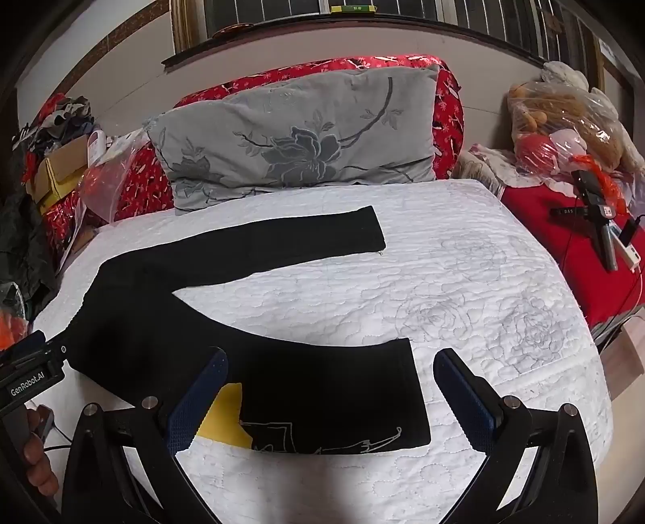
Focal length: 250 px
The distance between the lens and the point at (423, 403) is 17 cm.
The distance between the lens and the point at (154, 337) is 24 cm.
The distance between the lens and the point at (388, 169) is 49 cm.
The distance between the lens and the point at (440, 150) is 52 cm.
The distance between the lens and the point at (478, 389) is 7 cm.
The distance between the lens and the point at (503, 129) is 67 cm.
